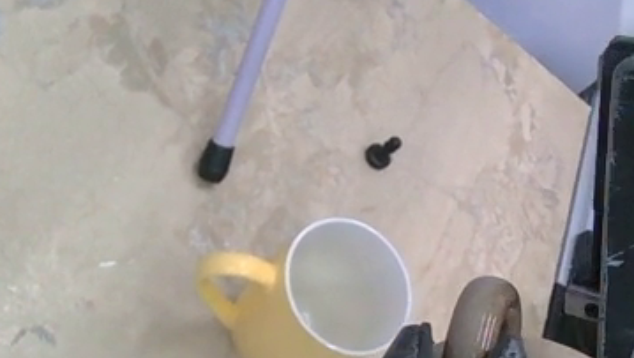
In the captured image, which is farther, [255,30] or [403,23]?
[403,23]

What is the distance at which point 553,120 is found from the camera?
749mm

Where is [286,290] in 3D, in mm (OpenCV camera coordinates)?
(-14, 58, 409)

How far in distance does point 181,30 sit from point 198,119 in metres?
0.069

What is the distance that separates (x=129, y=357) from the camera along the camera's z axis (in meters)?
0.465

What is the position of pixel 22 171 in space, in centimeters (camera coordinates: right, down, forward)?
(-16.2, -0.3, 48.4)

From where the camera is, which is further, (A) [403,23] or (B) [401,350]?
(A) [403,23]

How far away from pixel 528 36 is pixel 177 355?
19.89 inches

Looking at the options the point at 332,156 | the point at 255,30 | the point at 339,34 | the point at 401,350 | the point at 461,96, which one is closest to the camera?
the point at 401,350

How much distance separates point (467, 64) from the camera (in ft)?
2.346

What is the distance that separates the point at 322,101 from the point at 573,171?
281 millimetres

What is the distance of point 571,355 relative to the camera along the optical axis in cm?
15.2

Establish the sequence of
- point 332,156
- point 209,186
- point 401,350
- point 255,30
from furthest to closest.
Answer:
1. point 332,156
2. point 209,186
3. point 255,30
4. point 401,350

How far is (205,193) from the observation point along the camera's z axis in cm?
53.2

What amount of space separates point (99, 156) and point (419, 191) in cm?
24.2

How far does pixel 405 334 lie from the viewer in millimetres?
137

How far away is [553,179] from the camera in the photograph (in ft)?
2.340

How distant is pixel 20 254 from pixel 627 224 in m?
0.377

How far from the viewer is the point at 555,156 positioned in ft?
2.383

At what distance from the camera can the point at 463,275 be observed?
607mm

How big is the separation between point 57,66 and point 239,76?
10.9 centimetres

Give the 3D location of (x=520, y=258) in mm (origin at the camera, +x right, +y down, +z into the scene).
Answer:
(178, 69, 646)

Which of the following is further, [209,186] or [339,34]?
[339,34]
